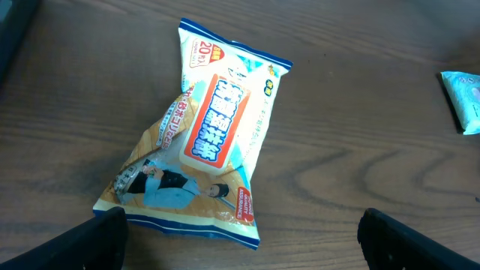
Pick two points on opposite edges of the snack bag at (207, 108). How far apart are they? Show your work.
True size ≈ 19.6 cm
Endpoints: (174, 232), (226, 41)
Size in pixels = √((226 − 174)² + (232 − 41)²) = 198 px
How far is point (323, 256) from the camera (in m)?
0.246
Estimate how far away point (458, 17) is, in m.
0.588
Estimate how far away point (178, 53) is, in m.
0.303
